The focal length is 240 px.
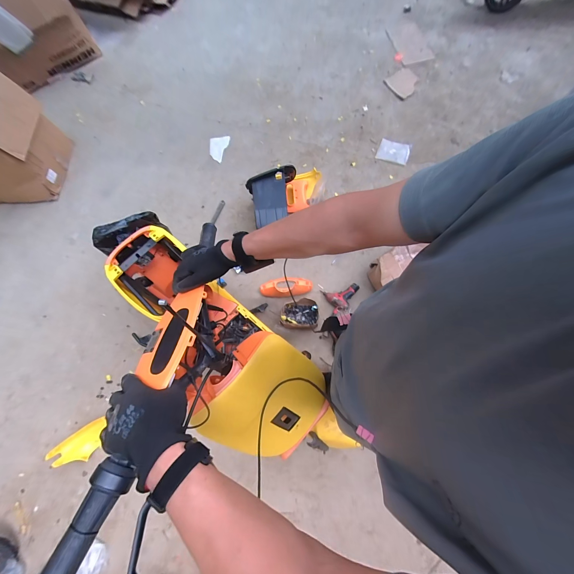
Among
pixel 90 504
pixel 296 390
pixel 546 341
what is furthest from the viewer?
pixel 296 390

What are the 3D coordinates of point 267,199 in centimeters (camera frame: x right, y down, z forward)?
(-11.5, -52.2, 144.8)

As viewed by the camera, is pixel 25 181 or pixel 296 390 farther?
pixel 25 181

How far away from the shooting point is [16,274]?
1.65 metres

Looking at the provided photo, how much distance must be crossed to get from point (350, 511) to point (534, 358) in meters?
1.48

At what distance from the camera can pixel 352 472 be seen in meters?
1.26

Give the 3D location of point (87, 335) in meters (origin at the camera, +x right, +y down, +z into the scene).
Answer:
(-1.215, 0.296, 1.488)

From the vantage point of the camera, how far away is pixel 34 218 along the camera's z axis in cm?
174.3

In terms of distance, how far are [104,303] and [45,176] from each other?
103.5 cm

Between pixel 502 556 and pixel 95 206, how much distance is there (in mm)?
2349

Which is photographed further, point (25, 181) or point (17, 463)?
point (25, 181)

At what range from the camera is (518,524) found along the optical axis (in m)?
0.14

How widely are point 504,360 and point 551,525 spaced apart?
0.08 m

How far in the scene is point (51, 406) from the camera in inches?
53.98

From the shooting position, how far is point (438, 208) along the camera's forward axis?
0.25m

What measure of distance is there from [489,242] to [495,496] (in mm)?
179

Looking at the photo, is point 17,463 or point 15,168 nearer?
point 17,463

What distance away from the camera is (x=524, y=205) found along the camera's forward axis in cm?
18.5

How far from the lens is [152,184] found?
1.66 metres

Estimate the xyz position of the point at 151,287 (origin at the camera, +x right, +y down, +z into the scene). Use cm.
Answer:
(-61.7, 0.3, 111.4)

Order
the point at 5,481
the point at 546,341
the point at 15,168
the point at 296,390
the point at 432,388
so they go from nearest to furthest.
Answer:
1. the point at 546,341
2. the point at 432,388
3. the point at 296,390
4. the point at 5,481
5. the point at 15,168

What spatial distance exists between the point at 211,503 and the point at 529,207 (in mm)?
372

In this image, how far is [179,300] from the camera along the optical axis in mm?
478
